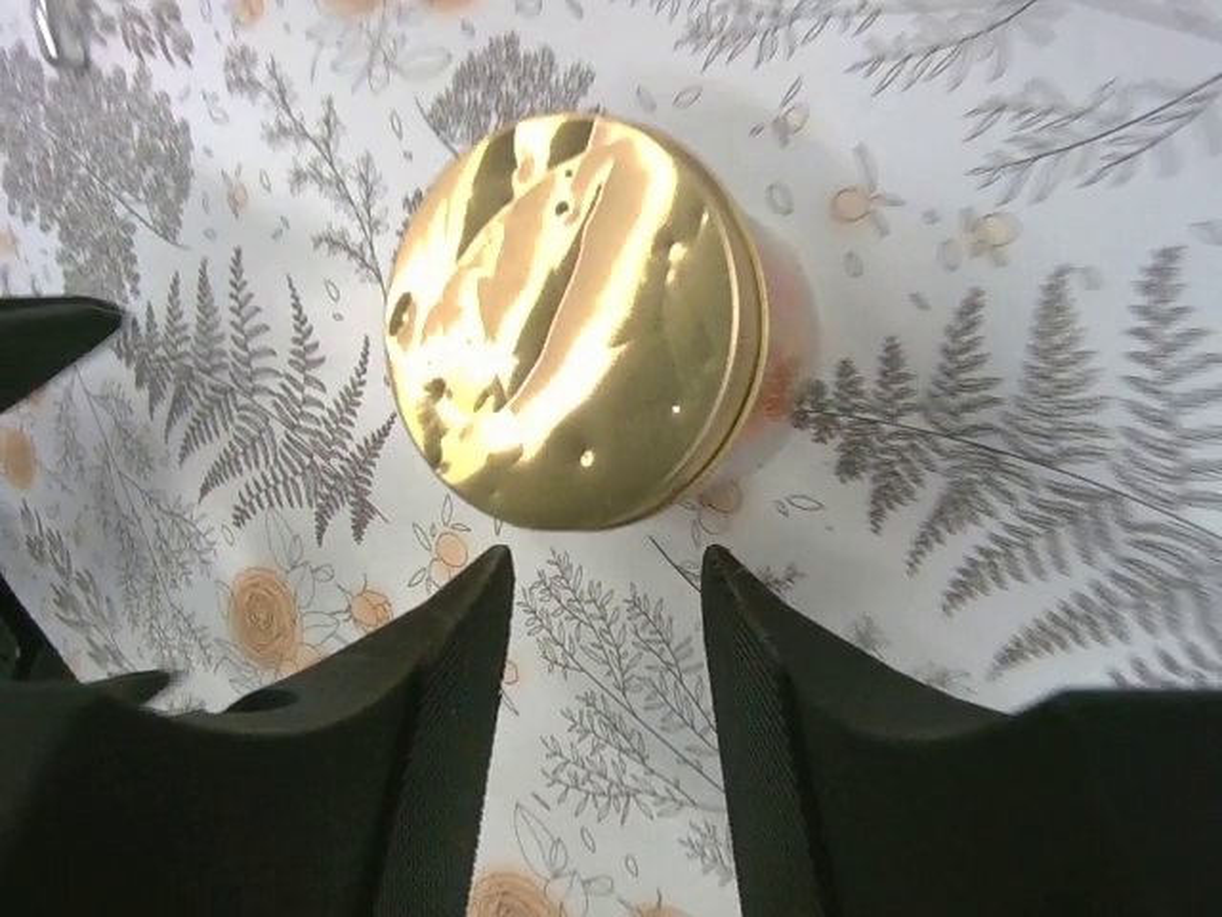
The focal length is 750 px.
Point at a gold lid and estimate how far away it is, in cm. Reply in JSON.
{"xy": [579, 316], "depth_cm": 14.1}
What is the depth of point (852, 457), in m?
0.19
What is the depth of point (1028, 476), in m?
0.17
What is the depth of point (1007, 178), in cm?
16.8
